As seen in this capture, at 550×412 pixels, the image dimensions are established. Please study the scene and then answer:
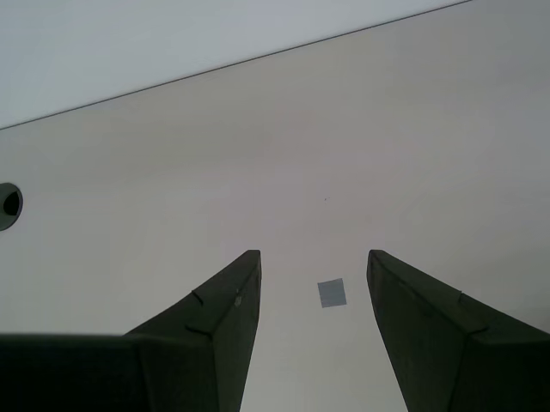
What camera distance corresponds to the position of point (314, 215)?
33.5cm

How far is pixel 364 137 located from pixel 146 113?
26.5 cm

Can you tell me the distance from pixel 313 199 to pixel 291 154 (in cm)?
5.5

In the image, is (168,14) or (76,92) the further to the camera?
(76,92)

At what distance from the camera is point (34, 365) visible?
0.112 feet

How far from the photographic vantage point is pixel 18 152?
45.2 centimetres

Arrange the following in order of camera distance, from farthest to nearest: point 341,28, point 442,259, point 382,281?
point 341,28 → point 442,259 → point 382,281

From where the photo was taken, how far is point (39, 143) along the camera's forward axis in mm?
447

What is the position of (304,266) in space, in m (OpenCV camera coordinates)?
(0.022, 0.056, 0.326)

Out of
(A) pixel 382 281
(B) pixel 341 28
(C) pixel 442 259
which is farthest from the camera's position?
(B) pixel 341 28

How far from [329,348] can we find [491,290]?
0.486 ft

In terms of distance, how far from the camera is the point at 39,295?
1.293ft

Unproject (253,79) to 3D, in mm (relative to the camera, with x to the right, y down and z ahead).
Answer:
(-33, -150, 387)

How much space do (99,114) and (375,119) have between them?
34.5 centimetres

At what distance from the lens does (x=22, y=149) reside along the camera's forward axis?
0.45 m

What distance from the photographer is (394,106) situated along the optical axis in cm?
33.8

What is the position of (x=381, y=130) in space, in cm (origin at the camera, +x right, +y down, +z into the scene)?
(10.0, -7.9, 33.6)

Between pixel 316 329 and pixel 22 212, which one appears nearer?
pixel 316 329

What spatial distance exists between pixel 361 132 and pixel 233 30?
177 mm

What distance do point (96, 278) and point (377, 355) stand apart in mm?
311

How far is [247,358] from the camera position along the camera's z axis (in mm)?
84

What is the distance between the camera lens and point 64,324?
0.38 meters

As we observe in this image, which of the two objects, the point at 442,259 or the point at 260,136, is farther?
the point at 260,136
